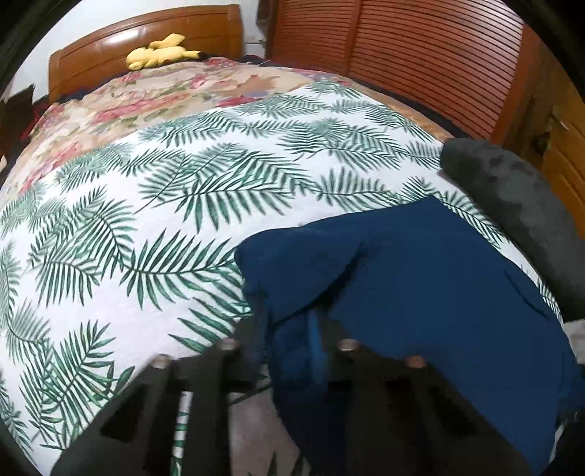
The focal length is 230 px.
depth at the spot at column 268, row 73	59.5 centimetres
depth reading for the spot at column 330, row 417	9.5 centimetres
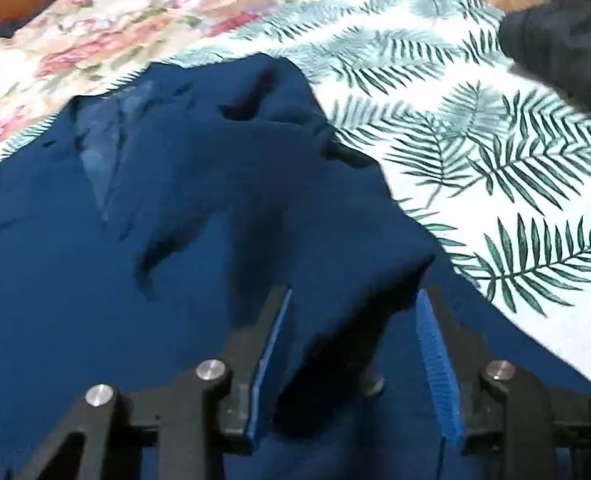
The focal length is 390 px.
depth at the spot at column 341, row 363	17.7 centimetres
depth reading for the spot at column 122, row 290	24.5 centimetres
